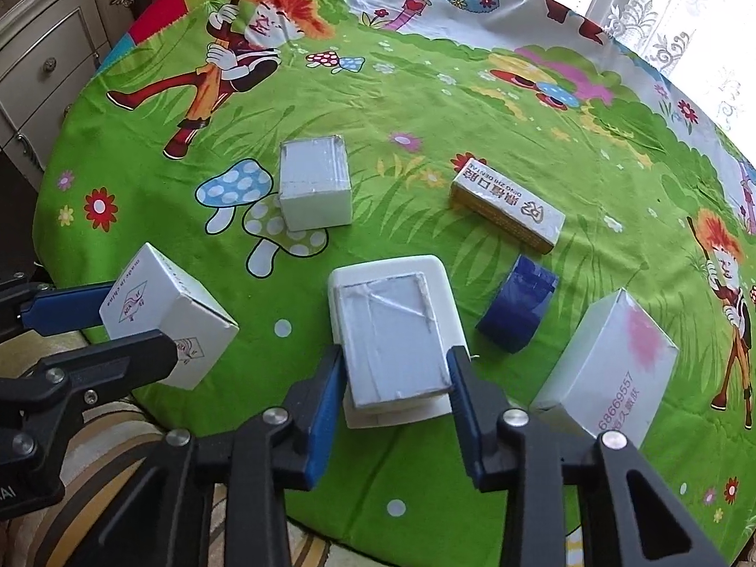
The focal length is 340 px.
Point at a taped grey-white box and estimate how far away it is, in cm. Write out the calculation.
Position in the image: (393, 336)
Edge pixels: (379, 279), (404, 402)
Span in pixels = √((404 − 379)² + (402 − 279)²) = 126 px
Real span ≈ 4.2 cm
Distance = focal length × real span / span in pixels = 340 × 4.2 / 126 = 11.3 cm
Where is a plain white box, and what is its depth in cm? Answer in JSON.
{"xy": [316, 185], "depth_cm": 17.4}
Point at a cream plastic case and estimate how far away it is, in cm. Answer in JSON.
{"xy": [444, 301], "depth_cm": 16.4}
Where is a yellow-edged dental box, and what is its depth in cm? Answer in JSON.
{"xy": [507, 207], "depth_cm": 20.7}
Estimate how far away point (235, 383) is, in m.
0.154
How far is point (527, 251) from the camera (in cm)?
21.3
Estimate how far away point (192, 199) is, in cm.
19.6
